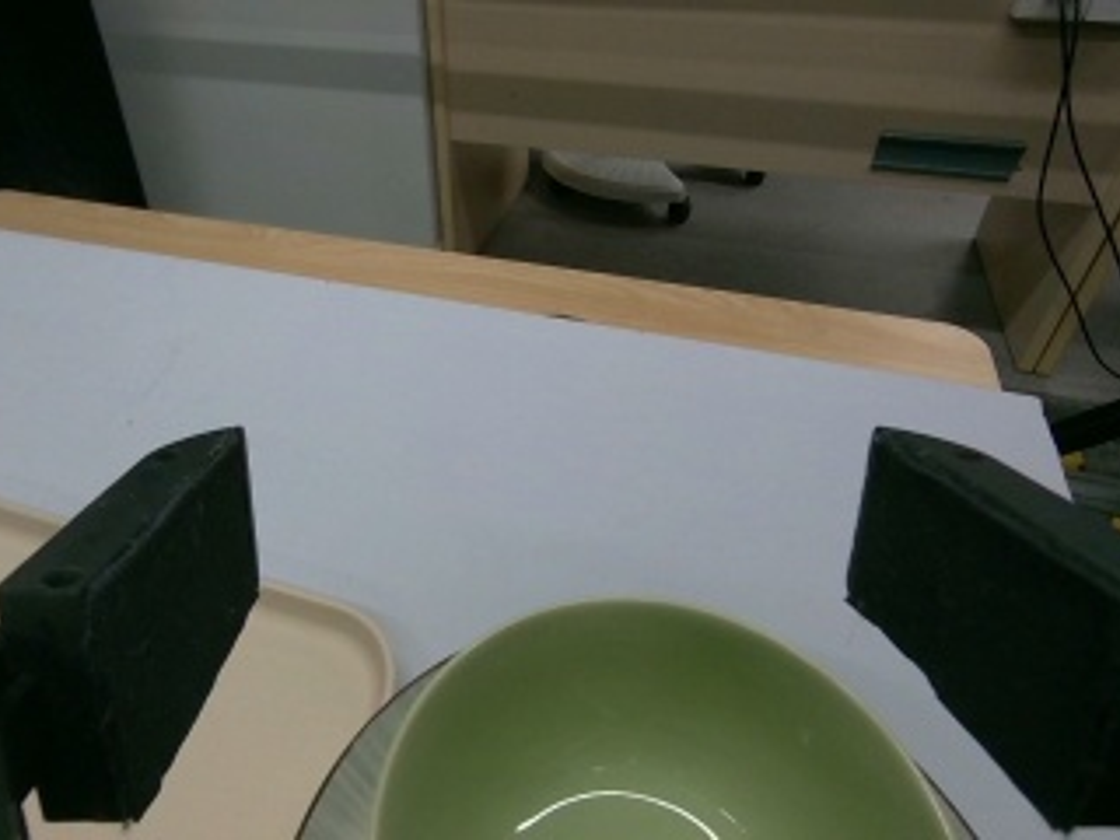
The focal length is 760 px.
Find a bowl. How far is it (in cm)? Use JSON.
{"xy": [624, 722], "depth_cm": 21.1}
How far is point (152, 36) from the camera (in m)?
1.473
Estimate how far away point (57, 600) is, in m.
0.060
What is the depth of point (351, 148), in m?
1.505
